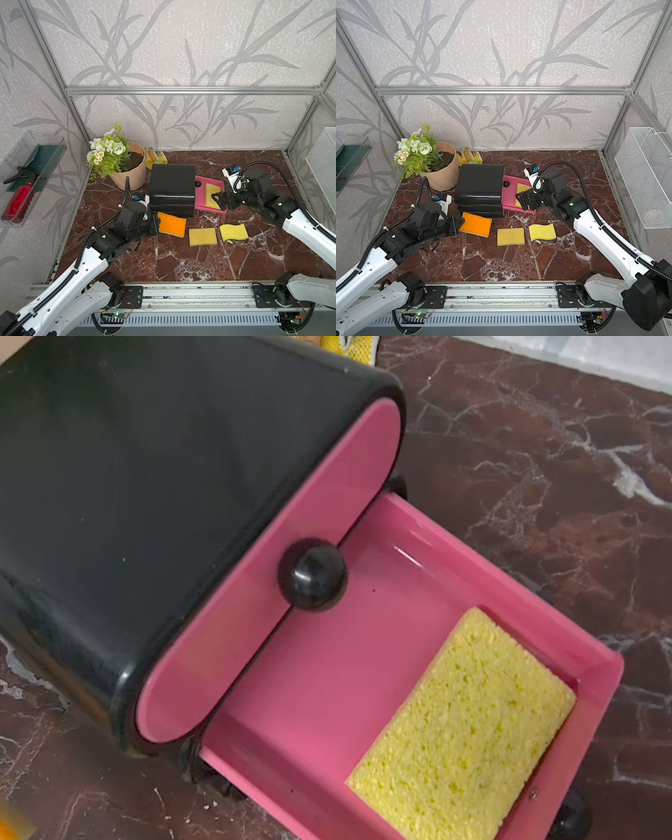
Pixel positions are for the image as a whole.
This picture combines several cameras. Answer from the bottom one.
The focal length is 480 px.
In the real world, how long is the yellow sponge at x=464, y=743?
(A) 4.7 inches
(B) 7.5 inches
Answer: A
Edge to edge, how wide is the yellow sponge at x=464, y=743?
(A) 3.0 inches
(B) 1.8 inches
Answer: A
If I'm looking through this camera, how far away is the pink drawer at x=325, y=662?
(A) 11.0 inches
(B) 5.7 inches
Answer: A
